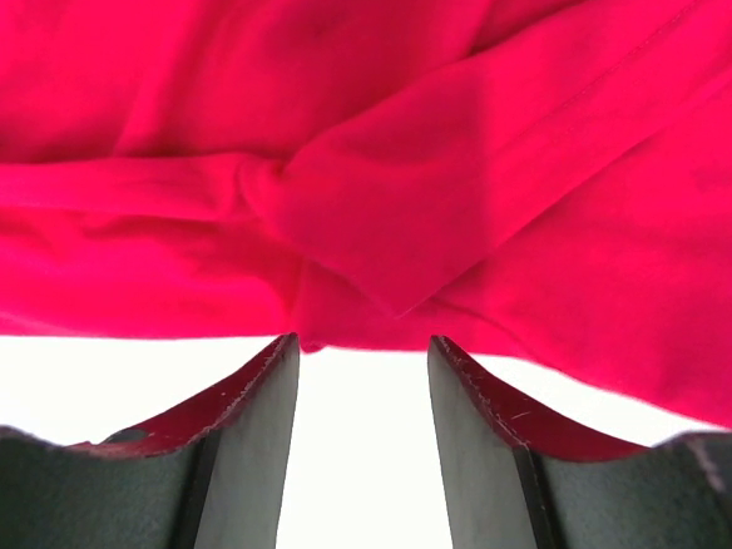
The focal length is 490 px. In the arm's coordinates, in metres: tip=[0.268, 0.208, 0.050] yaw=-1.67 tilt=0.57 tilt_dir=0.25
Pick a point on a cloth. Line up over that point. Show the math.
Cloth: pixel (513, 171)
Spot straight below the gripper: (379, 313)
Gap right in the image ≈ 0.041 m
Gap up in the image ≈ 0.050 m
Image right, in the arm's axes = (cos(yaw), sin(yaw)) = (cos(-1.67), sin(-1.67)) = (-0.099, -0.995)
Image up, in the arm's axes = (-sin(yaw), cos(yaw)) = (0.995, -0.099)
Move = gap right * image right + gap up * image up = 0.041 * (-0.099, -0.995) + 0.050 * (0.995, -0.099) = (0.046, -0.046) m
Goal = tip + move = (0.268, 0.208) + (0.046, -0.046) = (0.314, 0.162) m
Length of the move = sqrt(0.046^2 + (-0.046)^2) = 0.065 m
Lined up already (within 0.02 m)? 0.065 >= 0.02, so no
